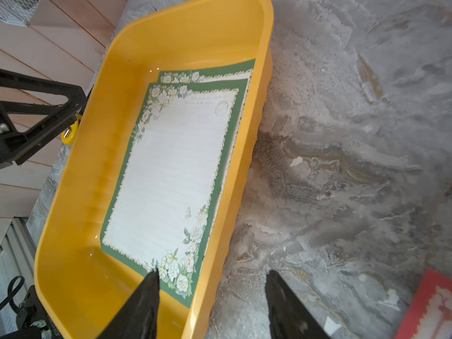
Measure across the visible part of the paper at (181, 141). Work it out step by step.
Physical span ≈ 26.4 cm
Edges: (145, 272), (201, 69)
Span in the image = √((201 - 145)² + (272 - 69)²) = 211 px
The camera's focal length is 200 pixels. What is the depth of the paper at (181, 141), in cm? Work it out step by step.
Depth = focal length × physical span / span in the image = 200 × 26.4 / 211 = 25.0 cm
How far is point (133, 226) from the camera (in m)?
0.269
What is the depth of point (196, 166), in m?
0.243
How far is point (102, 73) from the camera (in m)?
0.284
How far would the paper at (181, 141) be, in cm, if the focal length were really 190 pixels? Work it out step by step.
Depth = focal length × physical span / span in the image = 190 × 26.4 / 211 = 23.8 cm
